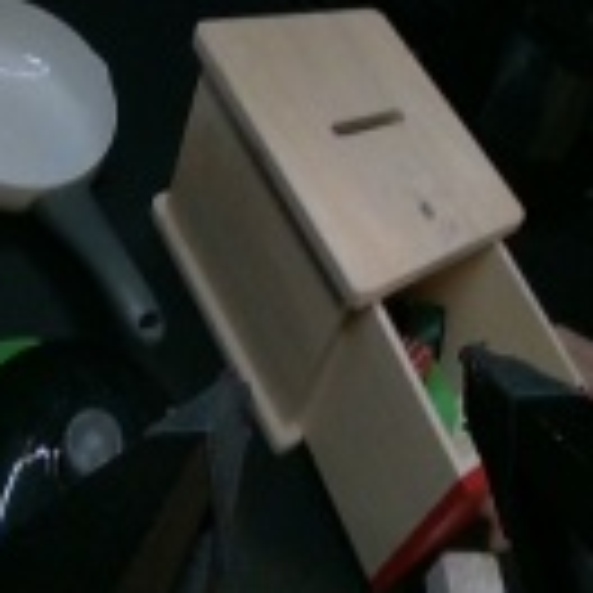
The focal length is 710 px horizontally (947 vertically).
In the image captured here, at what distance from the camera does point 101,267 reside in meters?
0.341

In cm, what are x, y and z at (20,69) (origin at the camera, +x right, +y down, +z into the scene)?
(-15.8, -9.8, 41.1)

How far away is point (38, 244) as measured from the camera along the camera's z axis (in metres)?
0.362

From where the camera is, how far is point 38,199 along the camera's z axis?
353 millimetres

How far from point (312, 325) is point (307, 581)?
8.7cm

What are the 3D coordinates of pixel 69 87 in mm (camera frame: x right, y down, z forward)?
(-131, -91, 415)

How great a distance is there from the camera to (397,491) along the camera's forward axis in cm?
30.6

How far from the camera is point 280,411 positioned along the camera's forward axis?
0.349 metres

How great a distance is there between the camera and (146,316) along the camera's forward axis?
33.7 cm

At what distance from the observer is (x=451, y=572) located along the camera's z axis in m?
0.324

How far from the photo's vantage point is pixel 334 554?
332 mm

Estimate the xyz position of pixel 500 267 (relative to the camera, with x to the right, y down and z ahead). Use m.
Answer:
(0.109, -0.012, 0.369)

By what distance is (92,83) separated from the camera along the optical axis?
0.414m
